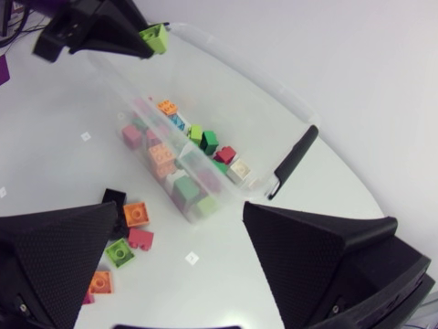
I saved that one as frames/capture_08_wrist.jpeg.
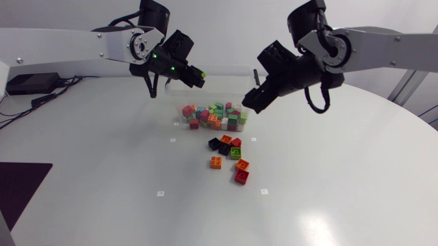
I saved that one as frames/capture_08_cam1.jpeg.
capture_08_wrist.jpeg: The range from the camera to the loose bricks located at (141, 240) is 24.3 cm.
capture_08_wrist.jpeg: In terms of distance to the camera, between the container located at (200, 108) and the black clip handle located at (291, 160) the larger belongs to the container.
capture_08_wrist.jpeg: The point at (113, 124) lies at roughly 35.6 cm from the camera.
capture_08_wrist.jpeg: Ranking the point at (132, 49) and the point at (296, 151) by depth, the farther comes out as the point at (296, 151).
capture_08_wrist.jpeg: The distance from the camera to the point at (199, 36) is 29.9 cm.
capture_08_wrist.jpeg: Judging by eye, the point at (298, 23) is 39.8 cm from the camera.
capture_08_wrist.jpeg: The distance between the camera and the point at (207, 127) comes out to 38.8 cm.
